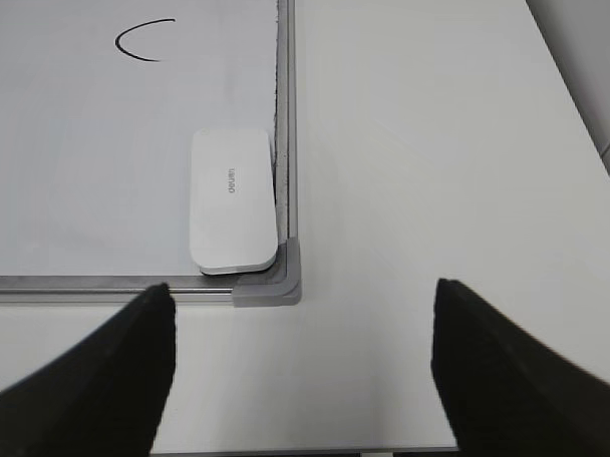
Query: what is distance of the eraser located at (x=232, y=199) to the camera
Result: It's roughly 37.7 centimetres from the lens.
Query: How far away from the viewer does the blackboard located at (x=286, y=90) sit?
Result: 45.8 centimetres.
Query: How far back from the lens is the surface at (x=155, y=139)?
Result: Around 42.3 centimetres.
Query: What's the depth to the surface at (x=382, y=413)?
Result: Approximately 31.0 centimetres.
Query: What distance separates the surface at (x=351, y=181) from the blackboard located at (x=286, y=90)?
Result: It comes to 11.8 centimetres.
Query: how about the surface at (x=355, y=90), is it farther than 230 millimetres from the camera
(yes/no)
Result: Yes
